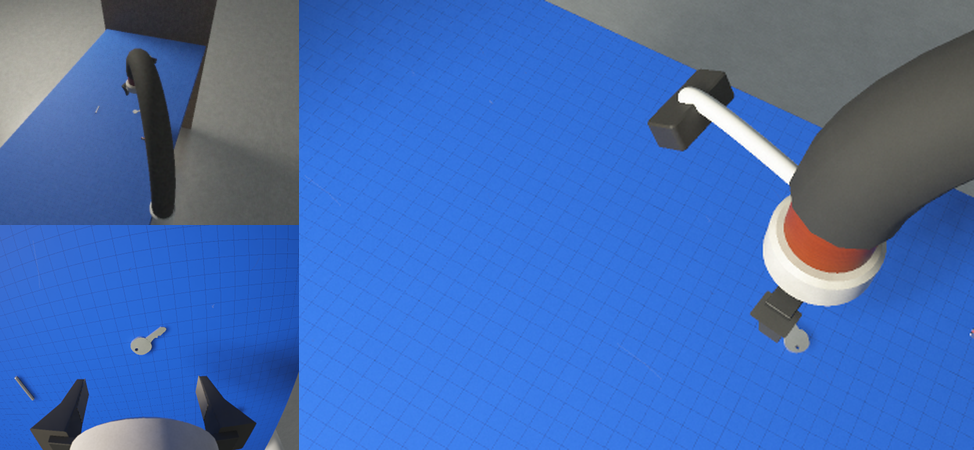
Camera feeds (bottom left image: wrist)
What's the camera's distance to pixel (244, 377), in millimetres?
278 mm from the camera.
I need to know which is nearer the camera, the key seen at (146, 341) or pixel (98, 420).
The key seen at (146, 341), it seems.
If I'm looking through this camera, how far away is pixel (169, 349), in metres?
It's about 0.248 m away.
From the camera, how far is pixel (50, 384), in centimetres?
Estimated at 27.5 cm.
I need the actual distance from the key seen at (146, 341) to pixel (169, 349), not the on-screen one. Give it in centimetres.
approx 3.0 cm
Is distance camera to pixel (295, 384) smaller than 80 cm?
nope
